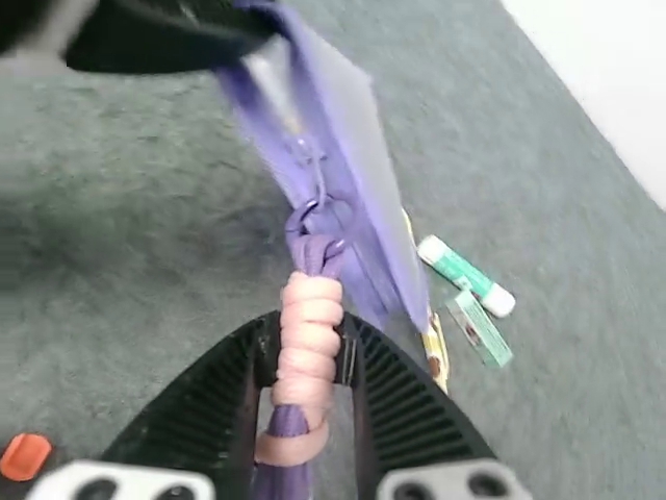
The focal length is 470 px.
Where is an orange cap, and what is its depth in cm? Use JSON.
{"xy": [28, 450], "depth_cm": 23.1}
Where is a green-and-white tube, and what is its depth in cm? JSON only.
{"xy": [435, 252], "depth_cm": 35.8}
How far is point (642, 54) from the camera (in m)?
0.423
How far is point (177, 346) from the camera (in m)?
0.279
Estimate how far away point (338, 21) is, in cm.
40.5
